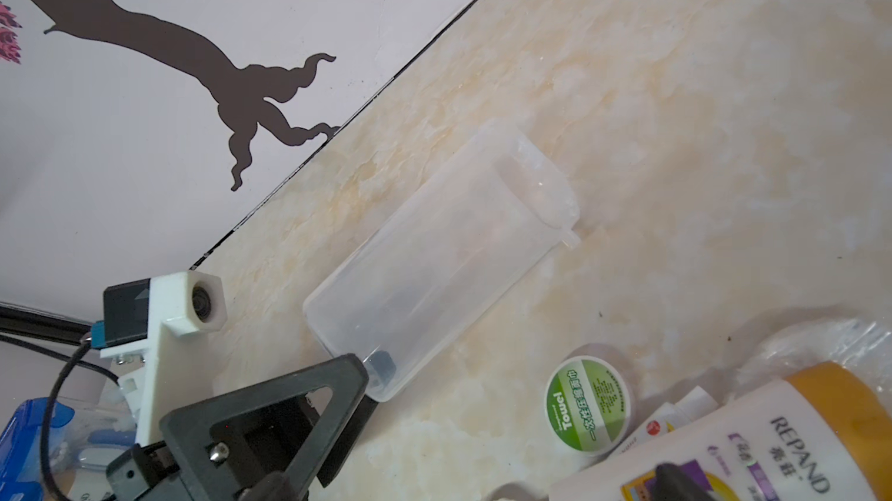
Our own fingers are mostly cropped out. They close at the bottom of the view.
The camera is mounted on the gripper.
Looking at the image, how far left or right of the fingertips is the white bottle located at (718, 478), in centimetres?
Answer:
Right by 9.0 cm.
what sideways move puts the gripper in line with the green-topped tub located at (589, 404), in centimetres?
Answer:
Right by 6.1 cm.
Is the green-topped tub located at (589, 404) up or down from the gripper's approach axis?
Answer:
Down.
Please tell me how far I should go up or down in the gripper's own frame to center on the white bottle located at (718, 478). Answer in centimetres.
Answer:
Down by 4.3 cm.
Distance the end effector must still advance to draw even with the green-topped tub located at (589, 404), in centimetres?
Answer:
~9.7 cm.
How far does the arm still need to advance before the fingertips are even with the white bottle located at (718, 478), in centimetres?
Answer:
~3.7 cm.
